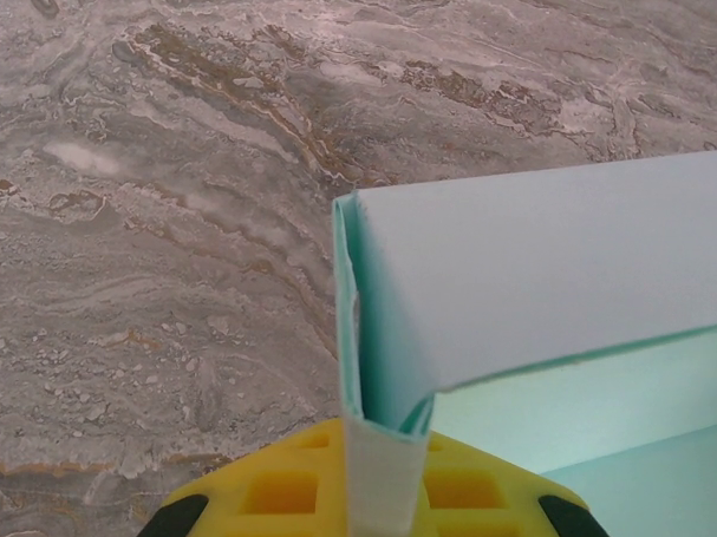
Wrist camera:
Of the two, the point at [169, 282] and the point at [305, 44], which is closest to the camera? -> the point at [169, 282]
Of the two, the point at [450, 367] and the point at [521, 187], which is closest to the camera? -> the point at [450, 367]
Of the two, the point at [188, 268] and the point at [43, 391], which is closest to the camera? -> the point at [43, 391]
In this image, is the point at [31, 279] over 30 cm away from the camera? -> no
